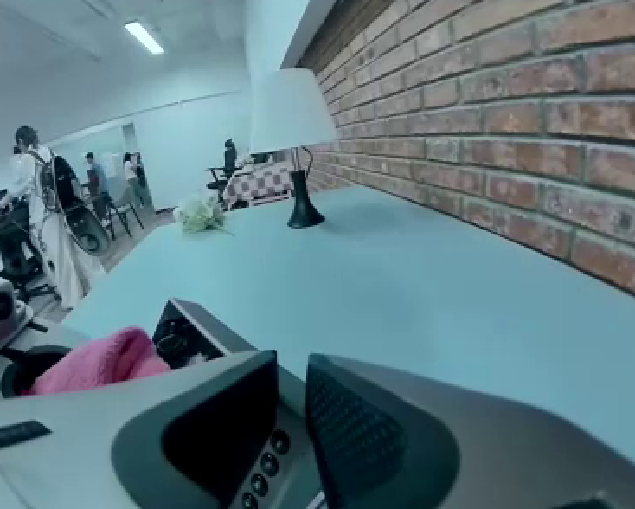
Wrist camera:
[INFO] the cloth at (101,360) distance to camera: 10.1 cm
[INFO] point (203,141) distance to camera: 411.1 cm
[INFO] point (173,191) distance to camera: 435.4 cm
